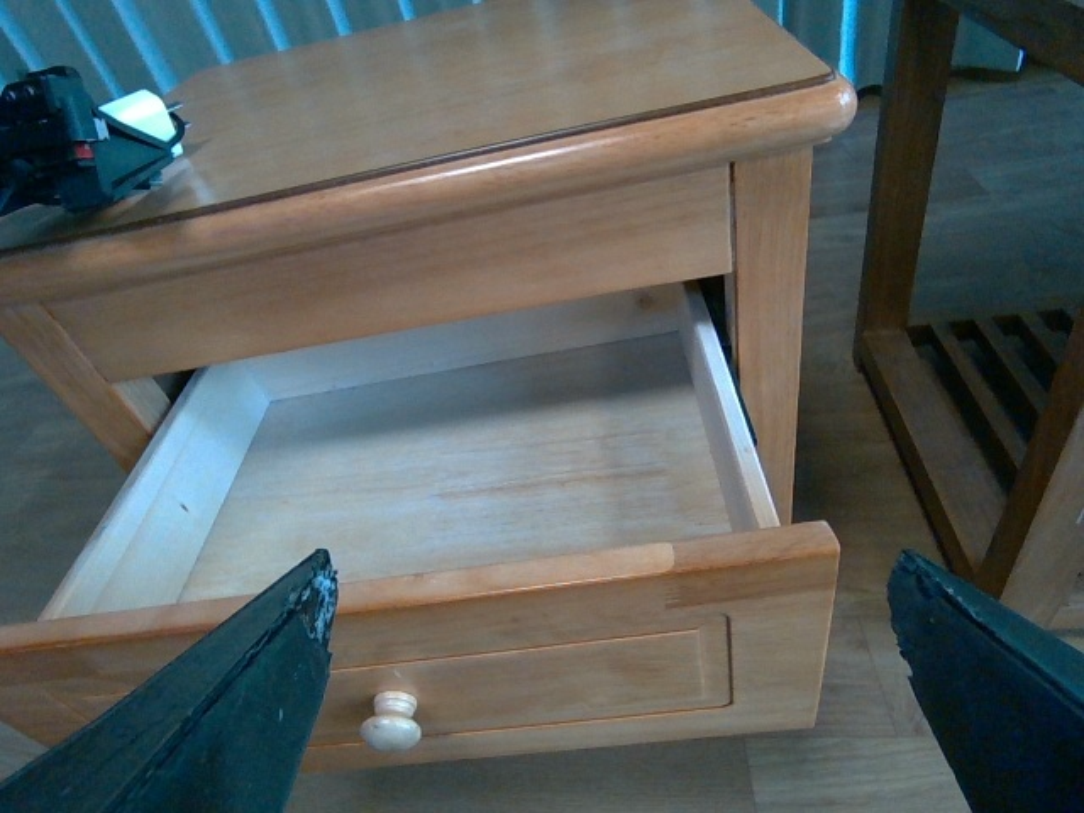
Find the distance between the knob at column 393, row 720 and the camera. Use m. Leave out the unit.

0.273

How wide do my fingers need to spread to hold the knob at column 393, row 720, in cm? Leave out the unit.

2.2

